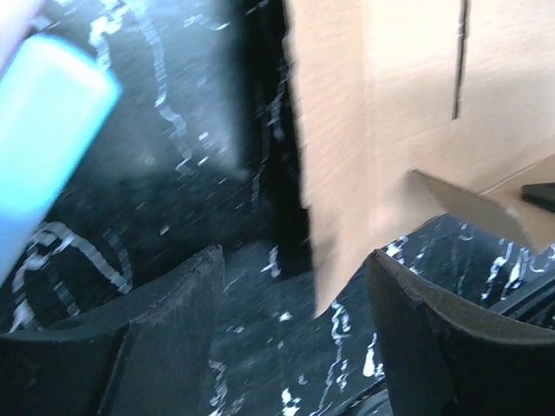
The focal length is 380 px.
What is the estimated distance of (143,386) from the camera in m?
0.07

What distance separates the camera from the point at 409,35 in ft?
0.55

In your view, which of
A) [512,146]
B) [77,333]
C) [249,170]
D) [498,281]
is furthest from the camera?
[498,281]

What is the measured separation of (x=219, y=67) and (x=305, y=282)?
11.0 centimetres

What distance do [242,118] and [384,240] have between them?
11.3cm

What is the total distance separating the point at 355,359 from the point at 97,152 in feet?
0.65

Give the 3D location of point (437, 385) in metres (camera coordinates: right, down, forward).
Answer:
(0.031, 0.034, 0.069)

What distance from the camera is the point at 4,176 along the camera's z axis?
98 millimetres

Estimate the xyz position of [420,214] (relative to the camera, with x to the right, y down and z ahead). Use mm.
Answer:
(86, 4, 219)

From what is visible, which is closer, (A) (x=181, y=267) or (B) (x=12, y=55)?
(B) (x=12, y=55)

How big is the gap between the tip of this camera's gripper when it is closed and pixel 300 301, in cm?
5.3

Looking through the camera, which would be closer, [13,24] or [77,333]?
[77,333]

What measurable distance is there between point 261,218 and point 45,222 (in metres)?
0.08

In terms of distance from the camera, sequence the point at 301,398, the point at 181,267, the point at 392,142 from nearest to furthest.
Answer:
1. the point at 181,267
2. the point at 392,142
3. the point at 301,398

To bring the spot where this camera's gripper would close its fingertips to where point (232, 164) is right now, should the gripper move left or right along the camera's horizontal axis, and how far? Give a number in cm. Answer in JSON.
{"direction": "left", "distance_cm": 2.4}

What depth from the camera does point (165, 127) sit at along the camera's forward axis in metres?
0.13

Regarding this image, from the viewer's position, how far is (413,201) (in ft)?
0.69

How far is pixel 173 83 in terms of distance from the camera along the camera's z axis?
0.13 metres

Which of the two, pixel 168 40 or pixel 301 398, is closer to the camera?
pixel 168 40

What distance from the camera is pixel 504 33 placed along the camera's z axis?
0.660 feet

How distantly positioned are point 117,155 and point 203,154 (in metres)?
0.03

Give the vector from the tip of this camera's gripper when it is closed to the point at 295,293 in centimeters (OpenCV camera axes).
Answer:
(0.3, 2.4, 4.1)

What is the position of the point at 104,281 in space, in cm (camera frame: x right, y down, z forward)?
(-6.2, 2.6, 13.7)

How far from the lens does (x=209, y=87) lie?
13.2 centimetres

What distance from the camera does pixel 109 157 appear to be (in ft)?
0.41

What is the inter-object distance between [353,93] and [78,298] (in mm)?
133

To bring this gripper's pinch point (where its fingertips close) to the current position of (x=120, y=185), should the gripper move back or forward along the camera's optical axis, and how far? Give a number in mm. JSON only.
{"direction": "back", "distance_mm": 21}
